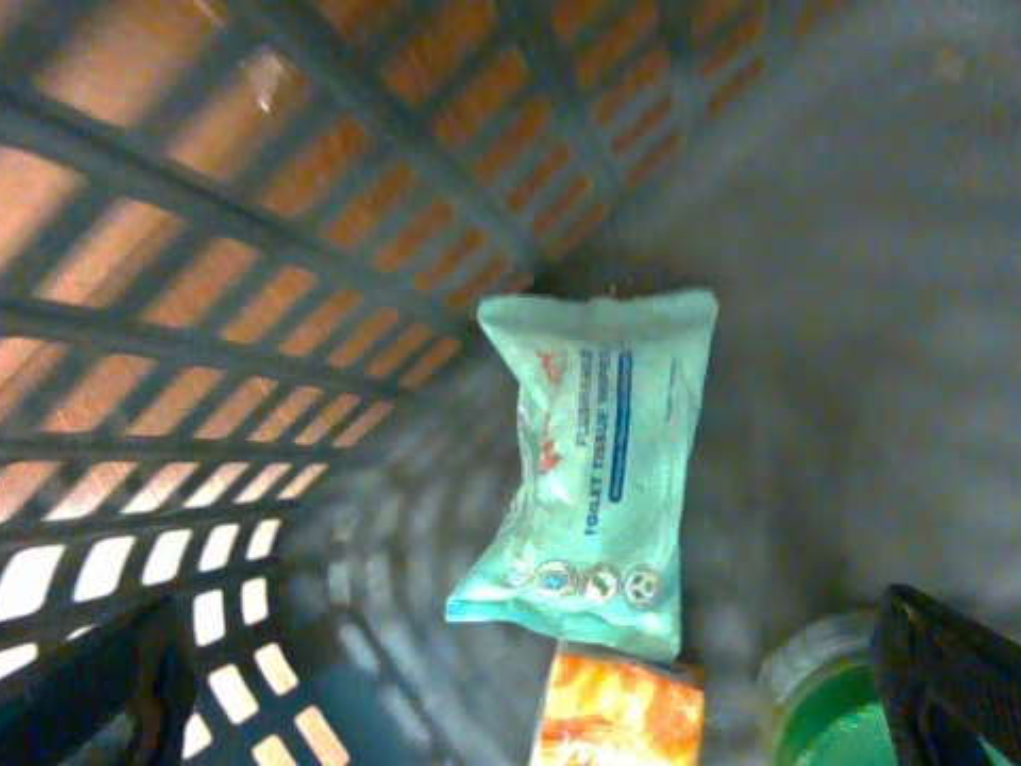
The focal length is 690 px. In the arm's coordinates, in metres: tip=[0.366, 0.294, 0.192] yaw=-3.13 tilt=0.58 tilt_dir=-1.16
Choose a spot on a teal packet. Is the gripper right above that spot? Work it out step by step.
Teal packet: pixel (573, 575)
Spot straight below the gripper: (635, 520)
Offset right in the picture ≈ -0.019 m
Offset up in the picture ≈ -0.018 m
Picture right, in the arm's axes = (cos(yaw), sin(yaw)) = (cos(-3.13), sin(-3.13)) = (-1.000, -0.012)
Picture up, in the arm's axes = (-sin(yaw), cos(yaw)) = (0.012, -1.000)
Move = offset right · picture right + offset up · picture up = -0.019 · (-1.000, -0.012) + (-0.018) · (0.012, -1.000) = (0.019, 0.018) m
New position = tip + move = (0.366, 0.294) + (0.019, 0.018) = (0.385, 0.312) m
Length of the move = √(0.019² + 0.018²) = 0.026 m
Lined up (within 0.02 m)? 0.026 ≥ 0.02, so no
